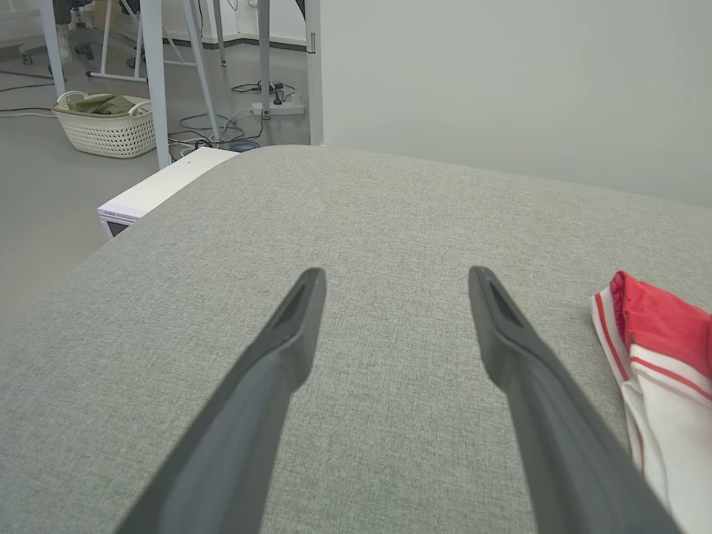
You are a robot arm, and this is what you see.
Judging from the image, how far is the point at <515, 190> from the point at <452, 182>? Use centimetres. Round it. Answer in a sentence.

Measured in 3D, the distance from the point at <515, 190> to the point at <452, 182> is 7 centimeters.

Judging from the image, how far is the point at <486, 461> from the point at <116, 157>? Use centimetres. Round it. Answer in a sentence.

Measured in 3D, the distance from the point at <486, 461> to the point at <116, 157> is 153 centimeters.

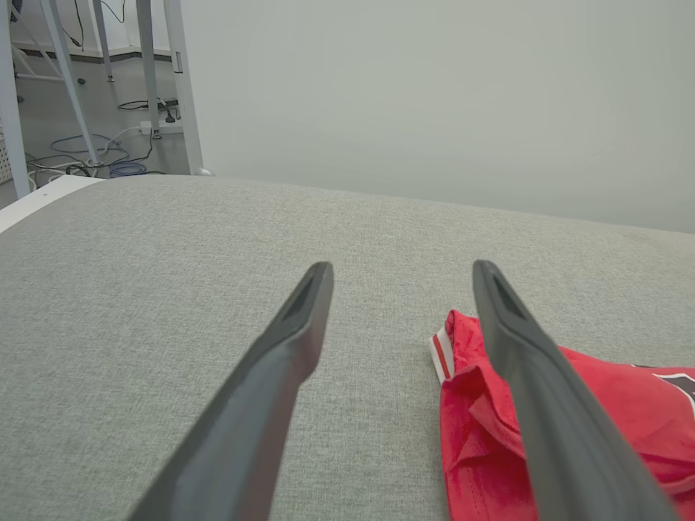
Judging from the image, how far is the point at <203, 228> from the point at <538, 451>? Use centimetres. Round it. Answer in a sentence.

Measured in 3D, the distance from the point at <203, 228> to the point at <538, 451> is 35 centimeters.

Judging from the image, how far is the point at <425, 51> from the point at <32, 48>? Use centimetres. Round it. Answer in a sentence.

Measured in 3D, the distance from the point at <425, 51> to the point at <32, 48> is 290 centimeters.

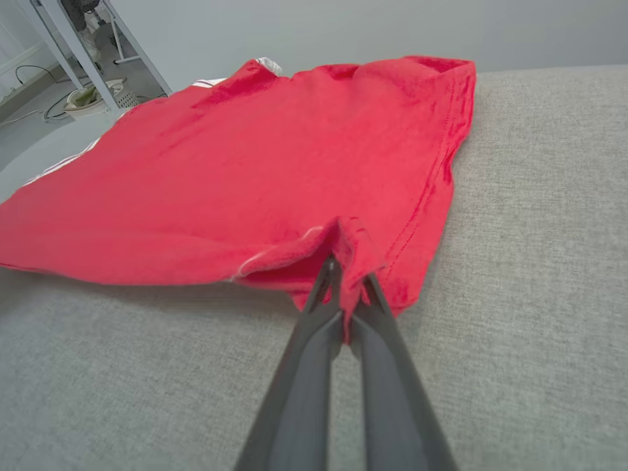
Judging from the image, how far is the point at <432, 146> from the point at <234, 237>? Use centimetres. Round it. Answer in a sentence.

Measured in 3D, the distance from the point at <432, 146> to the point at <234, 237> is 13 centimeters.

Judging from the image, how far is the point at <177, 266> from the point at <72, 203>? Use centimetres. Round it. Answer in a sentence.

Measured in 3D, the distance from the point at <177, 266> to the point at <72, 203> is 18 centimeters.

